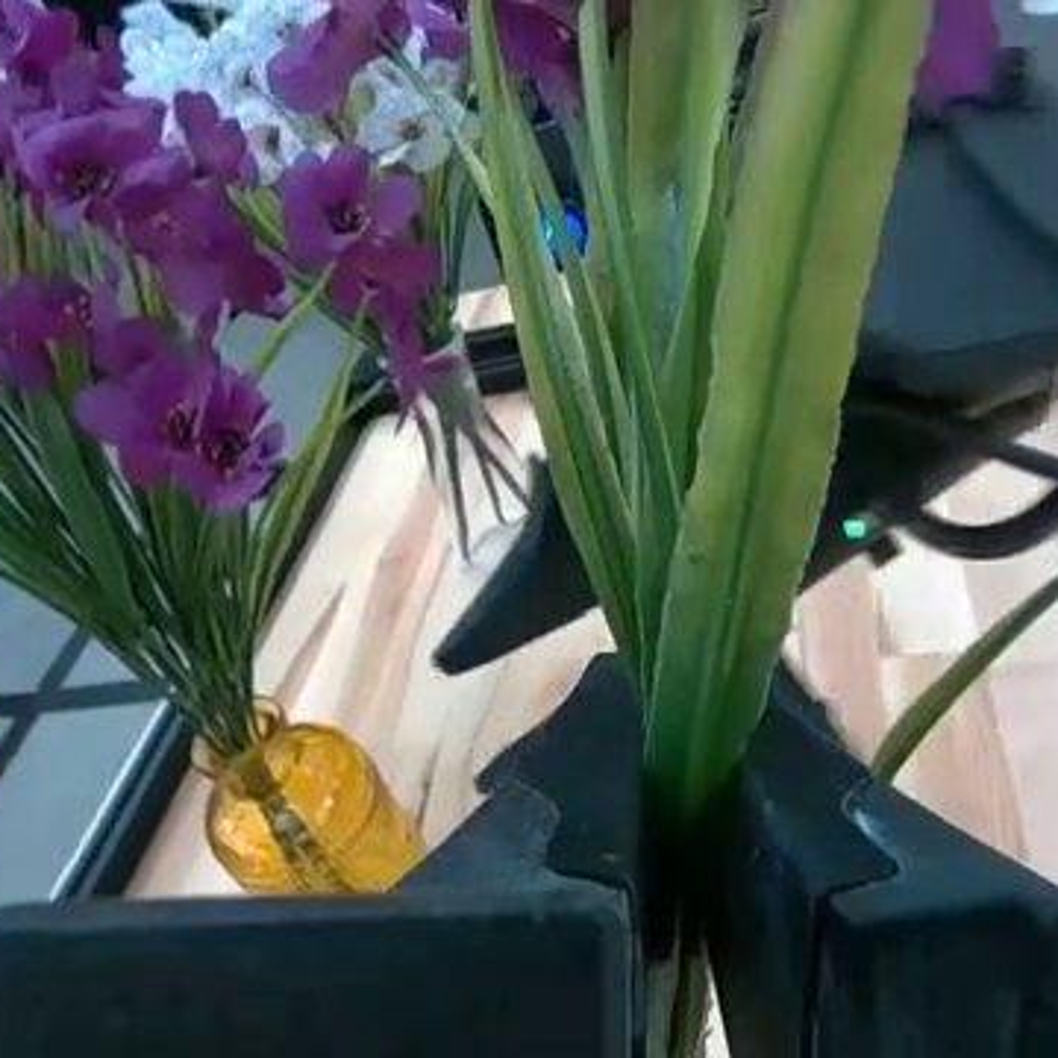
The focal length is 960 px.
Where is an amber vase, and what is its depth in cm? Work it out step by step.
Location: (310, 821)
Edge pixels: (207, 808), (404, 808)
Size in the image = 404 - 207 = 197 px
Real size ~ 6.8 cm
Depth = focal length * real size / size in the image = 960 * 6.8 / 197 = 33.1 cm
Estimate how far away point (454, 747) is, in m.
0.468
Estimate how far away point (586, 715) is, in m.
0.089
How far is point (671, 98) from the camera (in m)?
0.097
